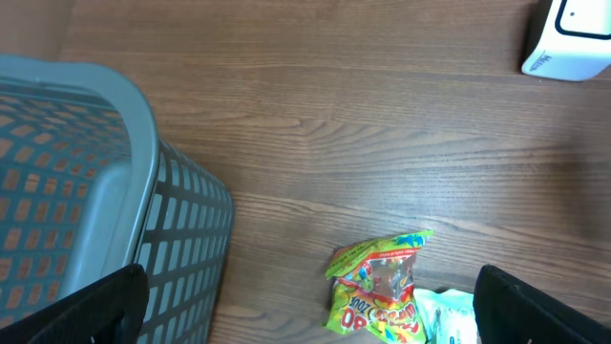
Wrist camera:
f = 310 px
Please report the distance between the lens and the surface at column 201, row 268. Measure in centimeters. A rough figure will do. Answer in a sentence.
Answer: The surface at column 201, row 268 has a depth from the camera of 35cm.
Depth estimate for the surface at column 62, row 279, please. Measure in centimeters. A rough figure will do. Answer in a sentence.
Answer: The distance from the camera to the surface at column 62, row 279 is 45cm.
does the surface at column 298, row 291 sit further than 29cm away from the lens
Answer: yes
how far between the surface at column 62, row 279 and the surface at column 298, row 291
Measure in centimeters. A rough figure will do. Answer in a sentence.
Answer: The vector from the surface at column 62, row 279 to the surface at column 298, row 291 has a length of 34cm.
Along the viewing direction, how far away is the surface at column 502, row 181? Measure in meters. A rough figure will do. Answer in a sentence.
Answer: From where the picture was taken, the surface at column 502, row 181 is about 0.42m away.
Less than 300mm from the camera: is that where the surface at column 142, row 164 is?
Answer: yes
